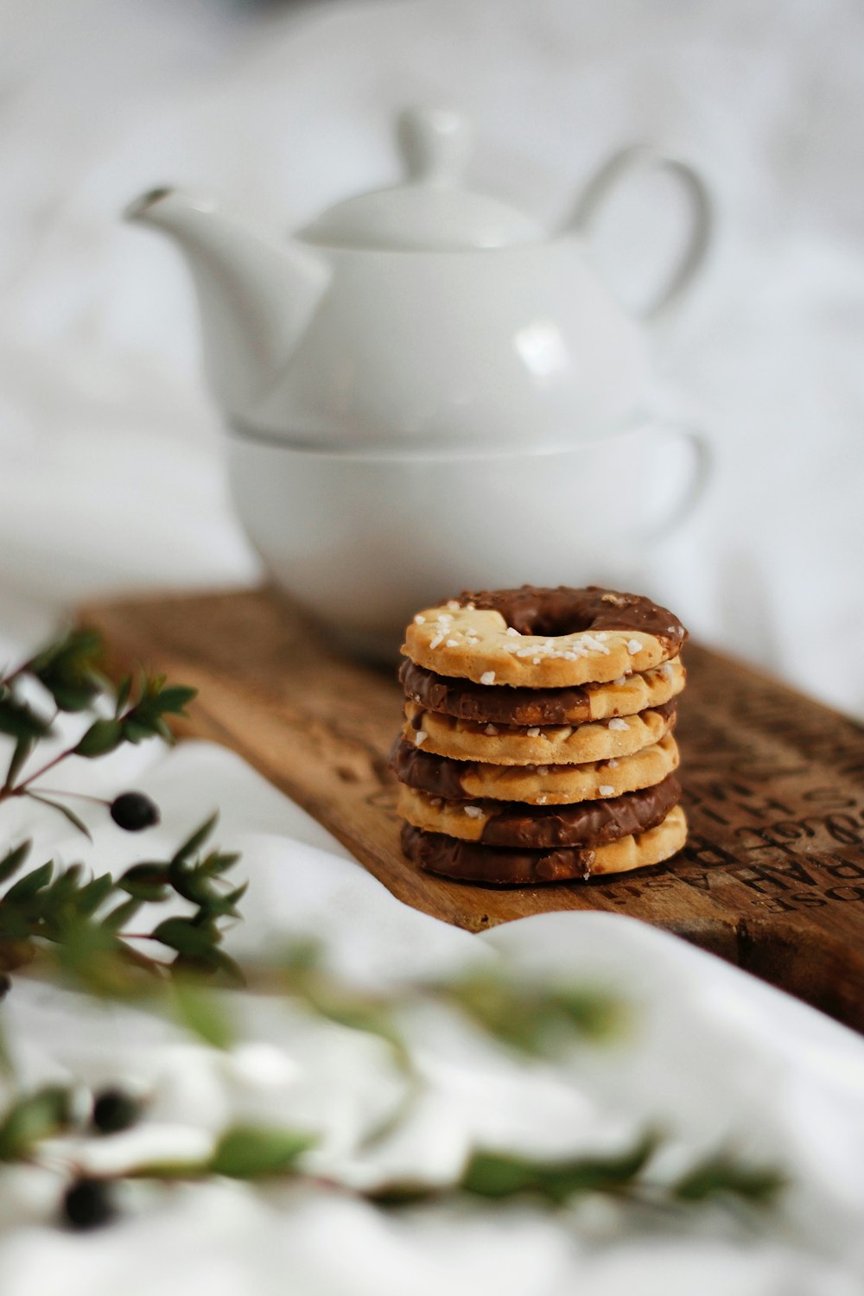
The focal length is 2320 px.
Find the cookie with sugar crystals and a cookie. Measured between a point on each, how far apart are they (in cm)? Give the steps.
Cookie with sugar crystals: at (534, 775), depth ≈ 53.4 cm
Cookie: at (542, 860), depth ≈ 53.9 cm
Gap across the image ≈ 2.0 cm
Depth gap = 53.9 - 53.4 = 0.5 cm
Total distance = √(gap across the image² + depth gap²) = √(2.0² + 0.5²) = 2.1 cm
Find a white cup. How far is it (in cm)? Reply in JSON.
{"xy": [457, 520], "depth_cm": 65.7}
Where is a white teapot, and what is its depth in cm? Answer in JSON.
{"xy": [433, 390], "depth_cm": 65.0}
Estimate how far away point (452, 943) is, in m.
0.507
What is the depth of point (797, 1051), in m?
0.459
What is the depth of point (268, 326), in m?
0.665
